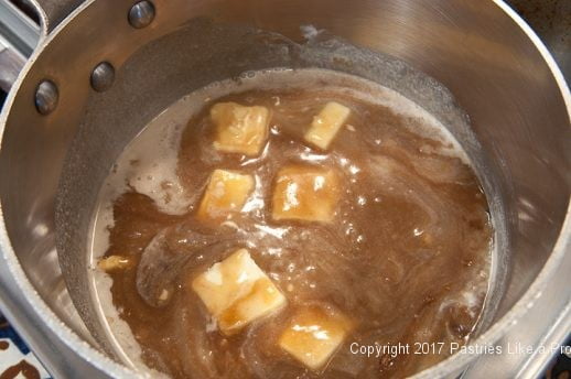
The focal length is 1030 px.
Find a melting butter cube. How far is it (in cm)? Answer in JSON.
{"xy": [237, 292], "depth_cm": 45.0}
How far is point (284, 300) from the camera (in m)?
0.450
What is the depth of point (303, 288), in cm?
45.7
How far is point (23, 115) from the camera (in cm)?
42.1
